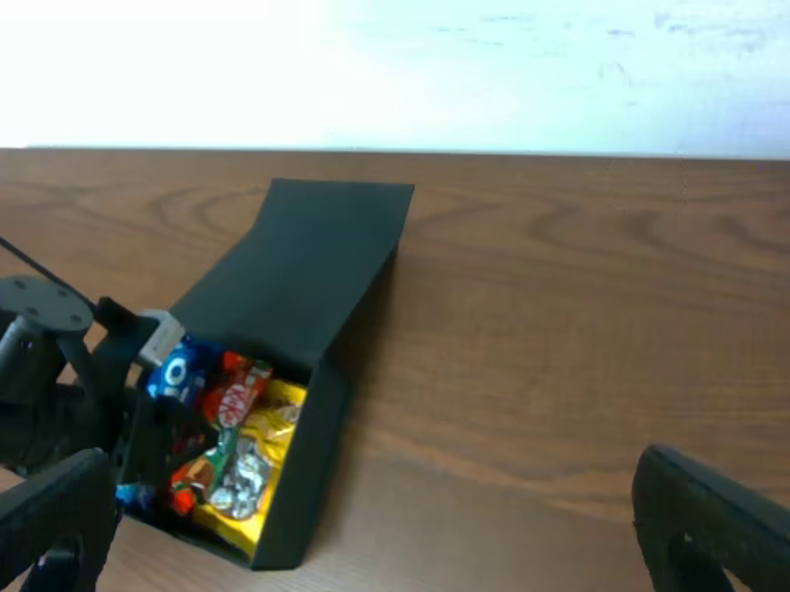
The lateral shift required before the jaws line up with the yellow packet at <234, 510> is 0.120 meters to the left.
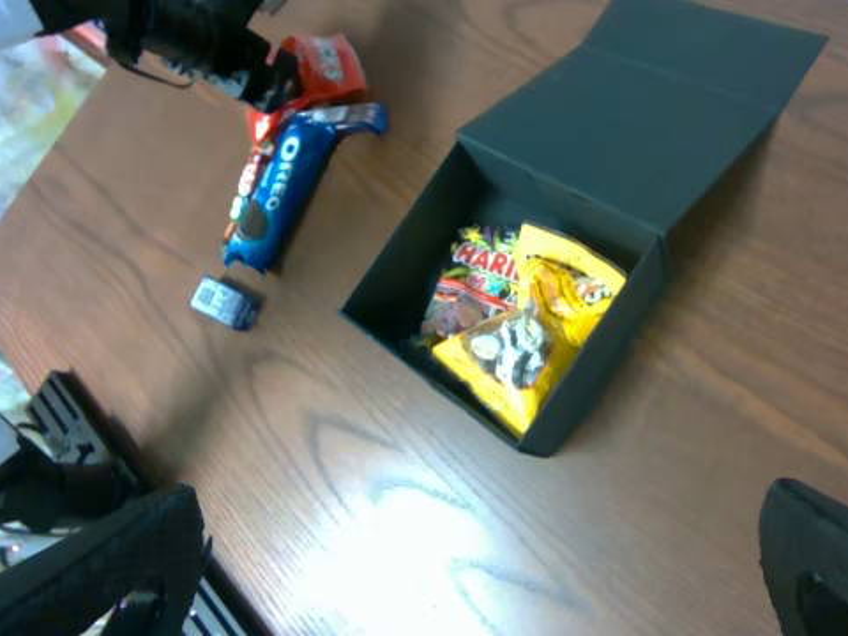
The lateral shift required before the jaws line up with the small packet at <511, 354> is 0.026 meters to the right.
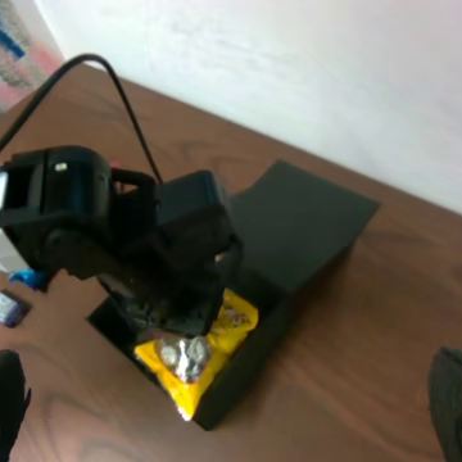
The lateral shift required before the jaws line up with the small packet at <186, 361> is 0.041 meters to the left.
